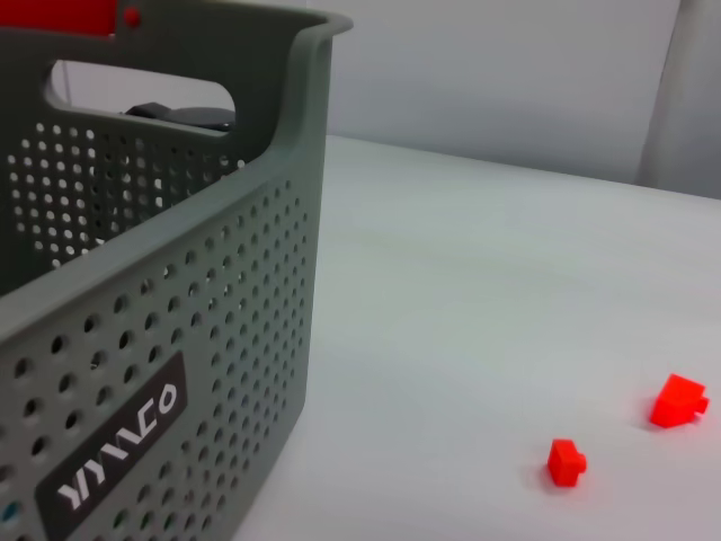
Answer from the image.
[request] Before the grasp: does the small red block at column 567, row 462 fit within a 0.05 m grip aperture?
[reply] yes
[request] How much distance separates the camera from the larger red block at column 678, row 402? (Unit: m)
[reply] It's roughly 0.364 m from the lens.
